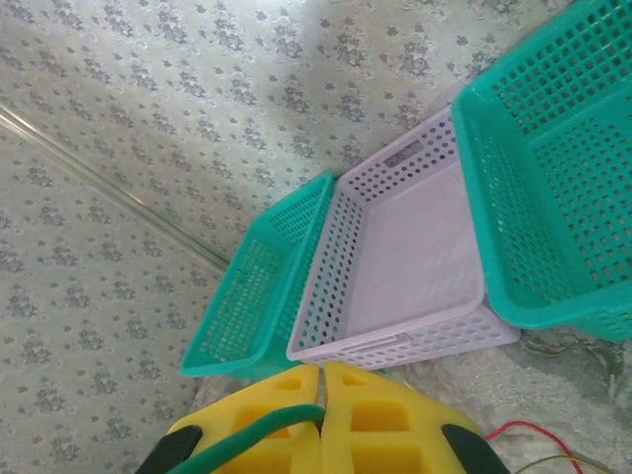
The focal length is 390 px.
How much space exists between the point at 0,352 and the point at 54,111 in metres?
0.45

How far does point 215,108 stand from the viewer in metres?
0.64

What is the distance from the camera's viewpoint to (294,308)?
0.51 meters

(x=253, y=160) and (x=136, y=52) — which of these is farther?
(x=253, y=160)

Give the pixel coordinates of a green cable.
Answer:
[258, 427]

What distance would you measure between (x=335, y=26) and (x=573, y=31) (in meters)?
0.27

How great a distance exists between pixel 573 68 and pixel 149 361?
0.85 m

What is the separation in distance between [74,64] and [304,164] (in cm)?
42.2

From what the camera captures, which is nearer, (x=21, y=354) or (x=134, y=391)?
(x=21, y=354)

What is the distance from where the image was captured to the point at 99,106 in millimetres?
702

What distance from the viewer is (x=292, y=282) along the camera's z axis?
51.5 cm

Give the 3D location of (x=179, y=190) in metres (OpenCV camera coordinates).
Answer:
(-0.297, -0.102, 0.828)

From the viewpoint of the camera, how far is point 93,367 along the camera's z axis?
0.72 meters

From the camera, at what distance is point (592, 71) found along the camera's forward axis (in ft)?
1.35

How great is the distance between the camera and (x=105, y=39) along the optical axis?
0.59 meters

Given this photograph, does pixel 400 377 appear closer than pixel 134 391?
Yes

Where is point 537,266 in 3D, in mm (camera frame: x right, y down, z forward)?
(181, 24, 314)

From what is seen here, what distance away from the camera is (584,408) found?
0.28m
